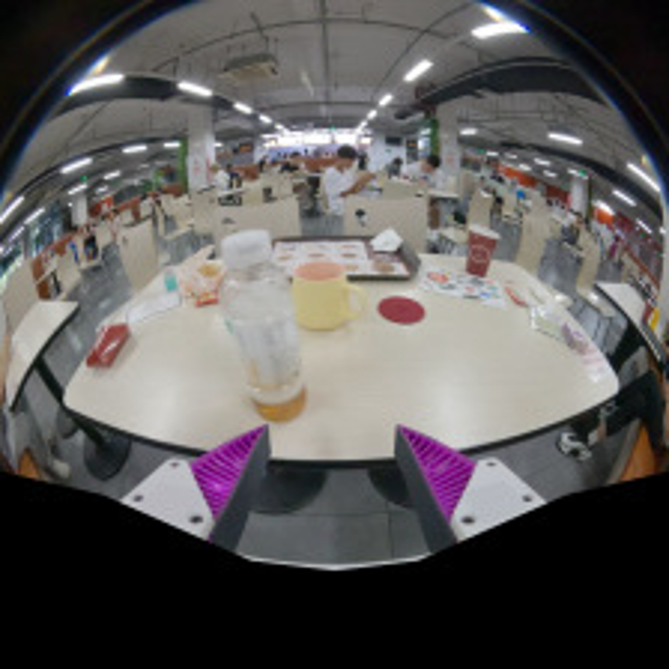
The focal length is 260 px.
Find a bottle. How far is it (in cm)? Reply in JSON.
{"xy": [255, 300], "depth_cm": 19.6}
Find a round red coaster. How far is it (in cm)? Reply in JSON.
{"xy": [398, 309], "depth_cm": 47.6}
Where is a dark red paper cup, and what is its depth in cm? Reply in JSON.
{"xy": [482, 240], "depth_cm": 54.5}
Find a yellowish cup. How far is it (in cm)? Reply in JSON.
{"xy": [321, 291], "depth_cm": 38.5}
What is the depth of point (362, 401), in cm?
31.4
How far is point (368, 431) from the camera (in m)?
0.280
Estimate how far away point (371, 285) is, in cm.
55.6
